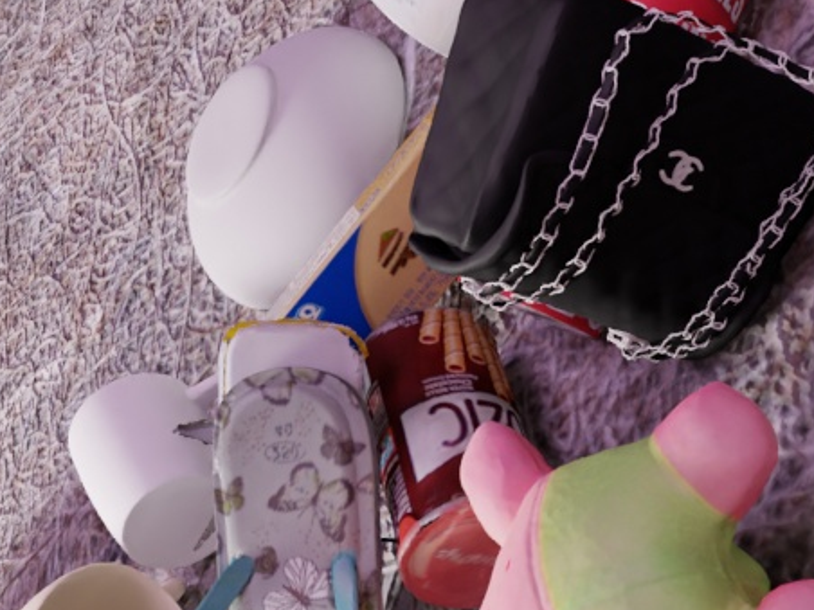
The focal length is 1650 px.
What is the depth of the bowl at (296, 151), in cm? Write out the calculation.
Opposite edges: (383, 42), (205, 273)
Actual size ≈ 17.2 cm
Apparent size = √((383 - 205)² + (273 - 42)²) = 292 px
Distance = focal length · actual size / apparent size = 1650 · 17.2 / 292 = 97.2 cm
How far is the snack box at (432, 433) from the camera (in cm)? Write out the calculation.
Opposite edges: (432, 307), (474, 609)
Actual size ≈ 13.4 cm
Apparent size = √((474 - 432)² + (609 - 307)²) = 305 px
Distance = focal length · actual size / apparent size = 1650 · 13.4 / 305 = 72.5 cm
